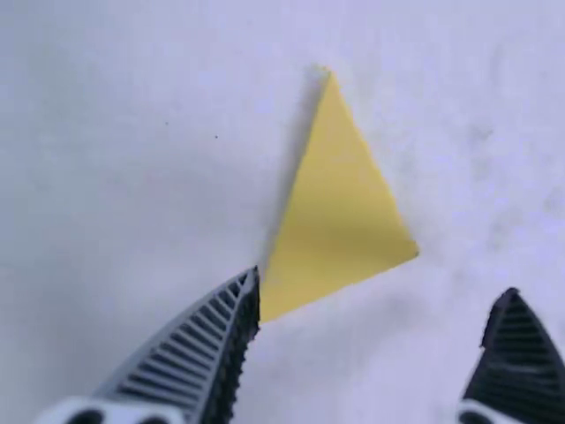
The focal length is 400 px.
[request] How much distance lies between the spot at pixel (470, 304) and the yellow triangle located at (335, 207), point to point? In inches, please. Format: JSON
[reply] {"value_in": 2.4}
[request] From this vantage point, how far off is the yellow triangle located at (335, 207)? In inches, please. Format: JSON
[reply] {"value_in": 5.6}
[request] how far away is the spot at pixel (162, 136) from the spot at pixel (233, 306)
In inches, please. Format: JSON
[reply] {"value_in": 2.9}
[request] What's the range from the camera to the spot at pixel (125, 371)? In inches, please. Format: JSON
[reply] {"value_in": 3.3}
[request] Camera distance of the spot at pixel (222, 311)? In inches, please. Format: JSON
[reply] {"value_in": 4.0}
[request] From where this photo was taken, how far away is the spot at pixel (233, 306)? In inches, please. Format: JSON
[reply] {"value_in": 4.1}
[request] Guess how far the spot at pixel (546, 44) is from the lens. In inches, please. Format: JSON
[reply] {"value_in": 4.8}
